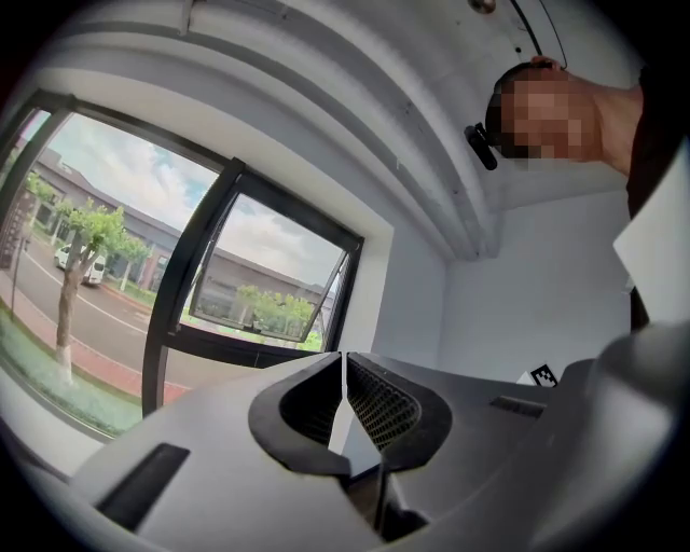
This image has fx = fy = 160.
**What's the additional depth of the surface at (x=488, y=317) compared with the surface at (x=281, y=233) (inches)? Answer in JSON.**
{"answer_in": 10.3}

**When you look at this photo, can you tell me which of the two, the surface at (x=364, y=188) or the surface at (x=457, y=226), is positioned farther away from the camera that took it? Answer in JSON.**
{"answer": "surface at (x=457, y=226)"}

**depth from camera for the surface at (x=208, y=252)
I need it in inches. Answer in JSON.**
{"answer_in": 25.0}

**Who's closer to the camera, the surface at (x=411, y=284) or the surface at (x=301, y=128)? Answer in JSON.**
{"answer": "surface at (x=301, y=128)"}

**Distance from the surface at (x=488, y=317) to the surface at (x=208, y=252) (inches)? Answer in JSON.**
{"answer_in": 80.2}

